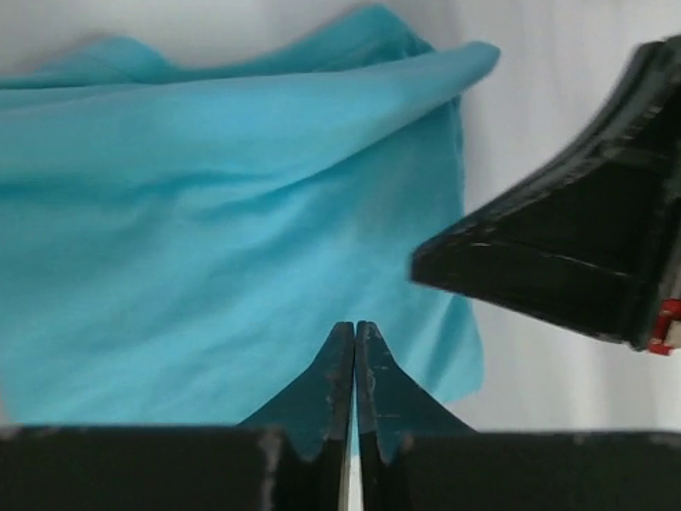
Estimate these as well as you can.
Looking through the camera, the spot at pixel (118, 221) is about 210 mm away.
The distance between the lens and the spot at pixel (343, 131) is 244 mm.
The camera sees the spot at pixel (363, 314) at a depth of 268 mm.
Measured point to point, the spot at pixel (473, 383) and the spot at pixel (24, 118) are 271 mm apart.
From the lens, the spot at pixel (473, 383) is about 332 mm away.
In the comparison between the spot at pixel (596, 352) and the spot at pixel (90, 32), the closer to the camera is the spot at pixel (90, 32).
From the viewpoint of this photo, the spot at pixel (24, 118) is 184 mm away.
